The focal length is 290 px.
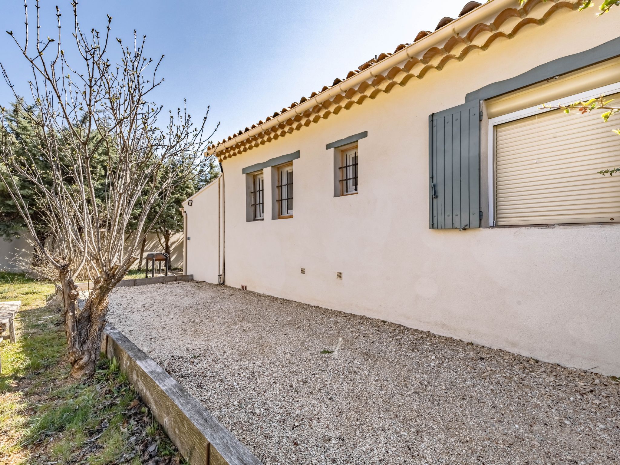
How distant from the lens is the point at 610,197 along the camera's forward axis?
2797 millimetres

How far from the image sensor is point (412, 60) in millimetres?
3721

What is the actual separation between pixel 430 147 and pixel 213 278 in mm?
6790

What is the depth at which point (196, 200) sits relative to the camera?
30.9 ft

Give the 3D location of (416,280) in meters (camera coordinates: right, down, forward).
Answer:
(1.47, 0.67, 4.07)

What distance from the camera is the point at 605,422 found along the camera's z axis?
6.87ft

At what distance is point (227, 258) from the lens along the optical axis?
7922 mm

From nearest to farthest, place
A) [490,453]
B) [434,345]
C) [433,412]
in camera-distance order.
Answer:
1. [490,453]
2. [433,412]
3. [434,345]

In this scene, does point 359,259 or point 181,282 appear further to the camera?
point 181,282

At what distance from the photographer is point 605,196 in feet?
9.25

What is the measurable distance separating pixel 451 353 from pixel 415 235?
60.4 inches

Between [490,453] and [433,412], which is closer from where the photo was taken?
[490,453]

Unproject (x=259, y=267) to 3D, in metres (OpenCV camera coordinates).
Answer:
(-1.18, 0.82, 6.91)

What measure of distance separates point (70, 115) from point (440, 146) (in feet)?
13.3

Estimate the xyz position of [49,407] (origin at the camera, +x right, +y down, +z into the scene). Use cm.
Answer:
(-222, 149, 250)

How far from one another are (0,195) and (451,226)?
13.6 m

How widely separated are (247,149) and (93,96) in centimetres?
462

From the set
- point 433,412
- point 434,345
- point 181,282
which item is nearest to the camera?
point 433,412

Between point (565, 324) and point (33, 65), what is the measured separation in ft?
17.7

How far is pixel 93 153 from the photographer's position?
8.62 feet

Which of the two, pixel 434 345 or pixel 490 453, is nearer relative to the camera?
pixel 490 453

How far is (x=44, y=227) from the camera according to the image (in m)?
10.4

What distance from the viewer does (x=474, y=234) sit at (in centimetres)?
352
